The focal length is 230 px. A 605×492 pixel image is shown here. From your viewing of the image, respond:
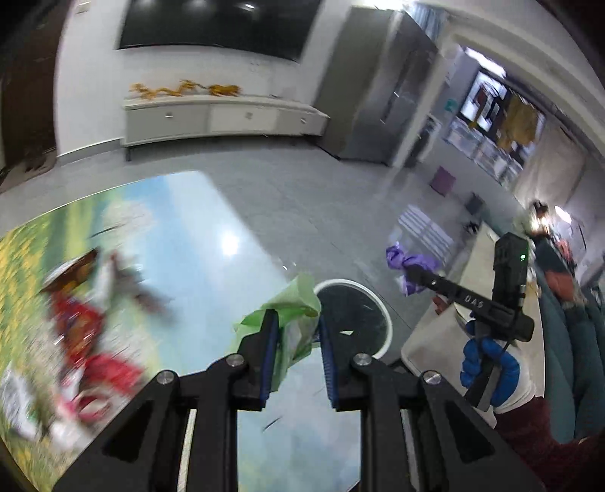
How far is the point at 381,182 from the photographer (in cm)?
218.8

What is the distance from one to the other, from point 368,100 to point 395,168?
130.8 cm

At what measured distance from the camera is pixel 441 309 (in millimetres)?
870

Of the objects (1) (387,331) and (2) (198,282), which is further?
(1) (387,331)

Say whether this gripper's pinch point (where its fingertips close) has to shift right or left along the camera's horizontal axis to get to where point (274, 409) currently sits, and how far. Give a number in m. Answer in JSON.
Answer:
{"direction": "left", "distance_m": 0.026}

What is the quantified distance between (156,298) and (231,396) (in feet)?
0.796

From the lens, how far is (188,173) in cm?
44.0

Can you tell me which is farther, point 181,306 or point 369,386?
point 181,306

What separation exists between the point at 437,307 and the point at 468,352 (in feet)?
2.690

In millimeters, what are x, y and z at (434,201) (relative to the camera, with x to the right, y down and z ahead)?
(1658, -659, 2458)

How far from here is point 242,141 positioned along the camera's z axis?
1.860 metres

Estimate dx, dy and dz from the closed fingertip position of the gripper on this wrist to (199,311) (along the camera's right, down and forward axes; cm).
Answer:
(-12.2, 3.3, 12.8)

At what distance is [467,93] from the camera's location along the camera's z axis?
2345mm

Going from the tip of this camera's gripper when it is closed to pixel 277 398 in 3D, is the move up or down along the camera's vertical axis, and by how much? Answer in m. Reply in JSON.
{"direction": "down", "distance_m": 0.119}

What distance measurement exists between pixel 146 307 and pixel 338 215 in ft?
4.334

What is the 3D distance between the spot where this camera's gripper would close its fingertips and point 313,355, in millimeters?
160

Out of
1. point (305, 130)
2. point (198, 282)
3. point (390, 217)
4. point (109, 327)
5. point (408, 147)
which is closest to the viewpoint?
point (109, 327)

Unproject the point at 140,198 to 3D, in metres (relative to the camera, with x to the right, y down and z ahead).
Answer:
(-0.296, -0.106, 0.351)

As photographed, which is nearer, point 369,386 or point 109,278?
point 369,386

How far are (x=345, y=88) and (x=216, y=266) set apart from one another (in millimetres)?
2269

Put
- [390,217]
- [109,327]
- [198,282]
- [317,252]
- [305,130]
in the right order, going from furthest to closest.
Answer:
[305,130], [390,217], [317,252], [198,282], [109,327]

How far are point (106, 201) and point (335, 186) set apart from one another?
161.4cm

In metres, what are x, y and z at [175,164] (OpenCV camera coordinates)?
(-0.834, -0.614, 1.321)

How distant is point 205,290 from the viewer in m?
0.281

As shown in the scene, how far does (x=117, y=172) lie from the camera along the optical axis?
3.562 ft

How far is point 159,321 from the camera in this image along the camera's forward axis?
23.0cm

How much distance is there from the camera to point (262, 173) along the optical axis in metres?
1.540
